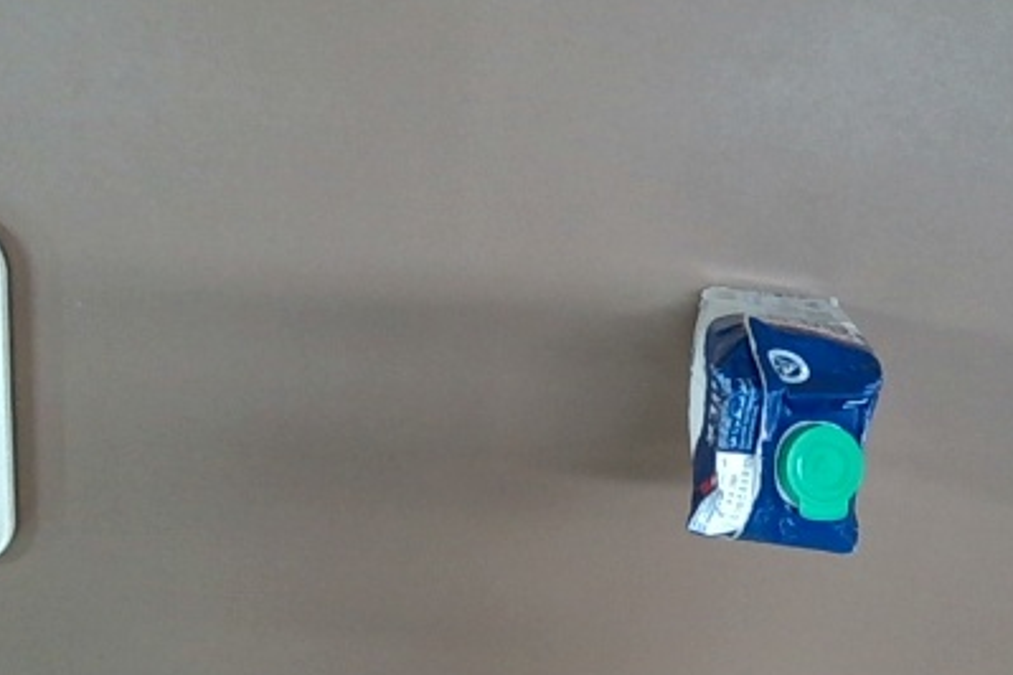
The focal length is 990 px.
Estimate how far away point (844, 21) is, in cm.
51.3
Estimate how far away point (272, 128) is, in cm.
54.5
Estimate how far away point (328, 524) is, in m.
0.592
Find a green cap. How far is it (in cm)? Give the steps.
Position in the image: (818, 455)
Edge pixels: (818, 422), (818, 518)
Span in the image = 518 - 422 = 96 px
Physical span: about 3.5 cm
Distance from the camera = focal length * physical span / span in the image = 990 * 3.5 / 96 = 36.1 cm
